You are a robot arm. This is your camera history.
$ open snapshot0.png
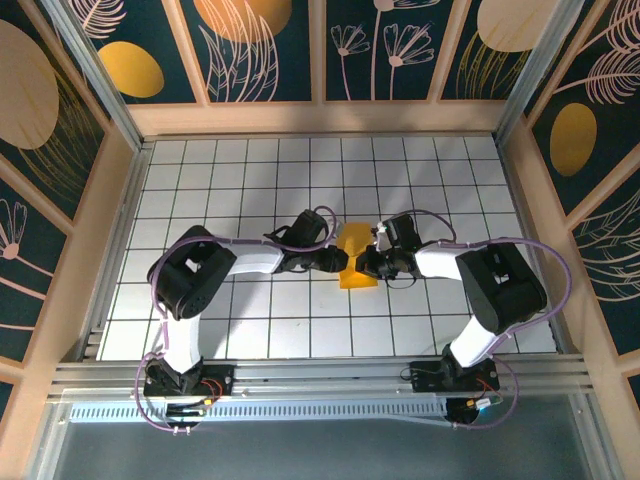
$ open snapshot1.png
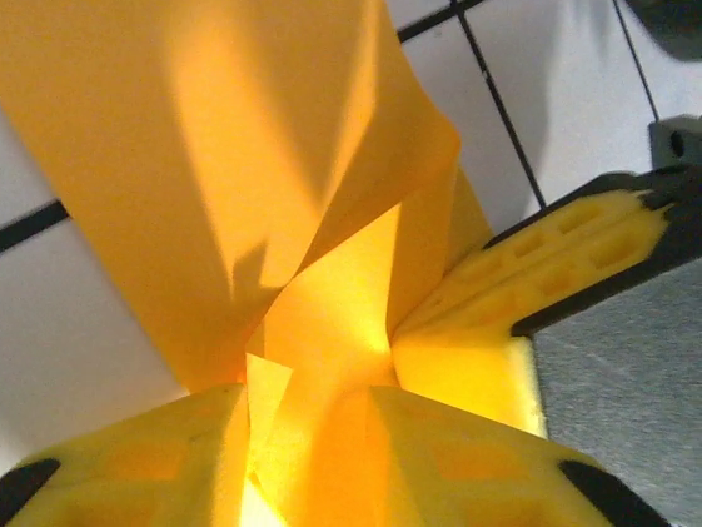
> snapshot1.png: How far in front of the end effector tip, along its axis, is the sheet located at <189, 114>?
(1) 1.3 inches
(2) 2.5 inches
1
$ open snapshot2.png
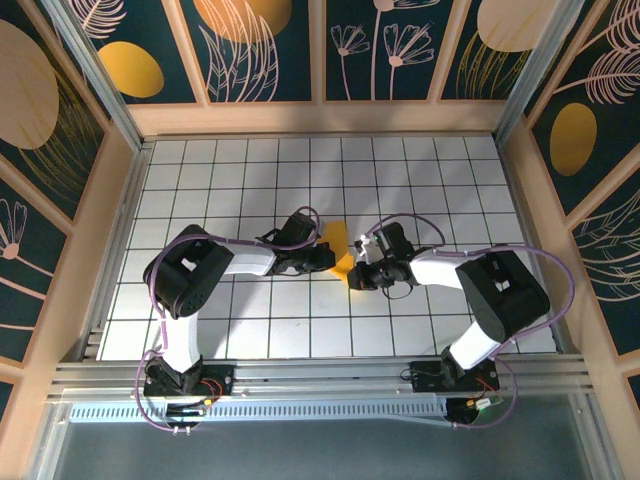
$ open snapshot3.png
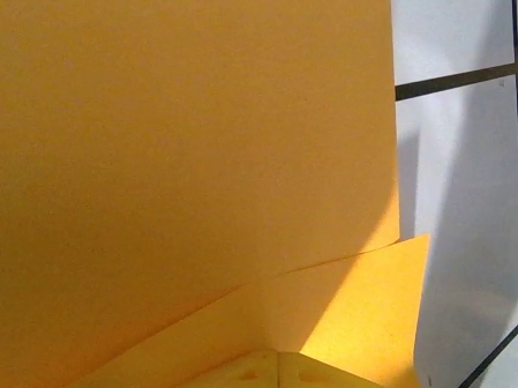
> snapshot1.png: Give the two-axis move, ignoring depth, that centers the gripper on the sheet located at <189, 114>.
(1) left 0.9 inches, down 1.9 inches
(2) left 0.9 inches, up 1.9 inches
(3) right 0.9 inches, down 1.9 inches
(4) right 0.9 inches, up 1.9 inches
2
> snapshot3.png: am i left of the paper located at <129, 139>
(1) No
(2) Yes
1
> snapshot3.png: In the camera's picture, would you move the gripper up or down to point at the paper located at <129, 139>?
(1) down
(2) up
2
